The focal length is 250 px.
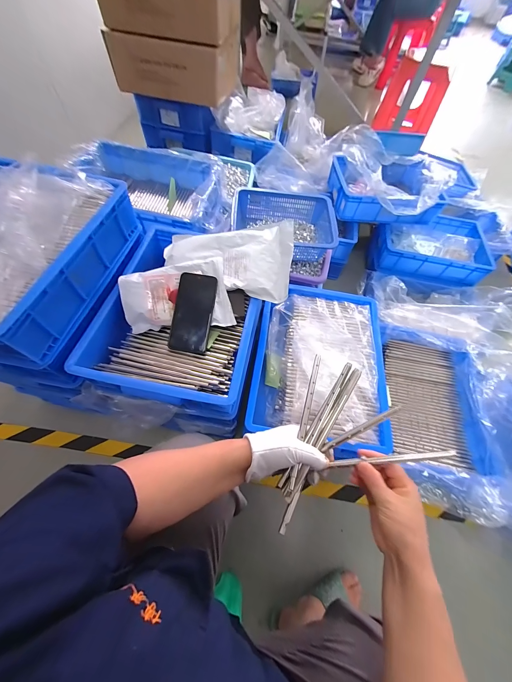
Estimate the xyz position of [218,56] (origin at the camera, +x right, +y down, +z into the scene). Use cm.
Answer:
(-13.1, -98.2, 87.3)

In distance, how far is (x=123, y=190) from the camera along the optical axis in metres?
0.535

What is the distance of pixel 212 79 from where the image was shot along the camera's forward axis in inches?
36.28

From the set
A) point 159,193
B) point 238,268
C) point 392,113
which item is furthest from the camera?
point 392,113

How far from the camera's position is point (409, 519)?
0.294 metres

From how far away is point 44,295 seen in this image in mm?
402

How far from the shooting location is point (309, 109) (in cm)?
126.8

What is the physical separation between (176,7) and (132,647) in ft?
4.671

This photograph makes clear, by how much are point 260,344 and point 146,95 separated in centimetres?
114.3

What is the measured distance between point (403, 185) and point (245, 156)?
733mm

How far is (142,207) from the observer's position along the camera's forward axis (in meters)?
0.805

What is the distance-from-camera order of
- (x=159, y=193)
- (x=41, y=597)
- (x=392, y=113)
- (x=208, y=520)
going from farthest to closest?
(x=392, y=113)
(x=159, y=193)
(x=208, y=520)
(x=41, y=597)

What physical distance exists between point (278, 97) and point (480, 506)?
1641 millimetres

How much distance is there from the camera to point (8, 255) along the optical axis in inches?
14.66

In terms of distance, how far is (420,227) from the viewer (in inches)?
43.44

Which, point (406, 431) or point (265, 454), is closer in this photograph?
point (265, 454)

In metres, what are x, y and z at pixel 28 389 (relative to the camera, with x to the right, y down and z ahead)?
(-0.616, 0.132, 0.683)

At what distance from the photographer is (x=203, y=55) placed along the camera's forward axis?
87.0 centimetres

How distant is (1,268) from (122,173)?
0.650 m

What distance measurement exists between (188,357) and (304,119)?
4.325ft

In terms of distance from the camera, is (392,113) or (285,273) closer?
(285,273)

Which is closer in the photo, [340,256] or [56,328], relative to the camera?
[56,328]

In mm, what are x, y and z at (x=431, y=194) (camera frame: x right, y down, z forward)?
(624, -524, 900)
